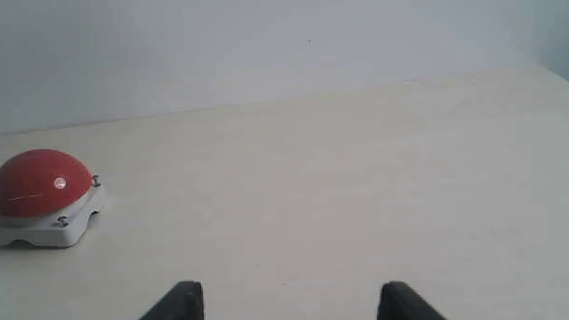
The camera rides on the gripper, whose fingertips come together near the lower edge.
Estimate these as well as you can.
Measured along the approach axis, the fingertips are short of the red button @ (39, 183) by 0.306 meters.
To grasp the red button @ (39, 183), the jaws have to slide left.
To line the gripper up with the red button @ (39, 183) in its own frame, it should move 0.228 meters left and 0.075 meters down.
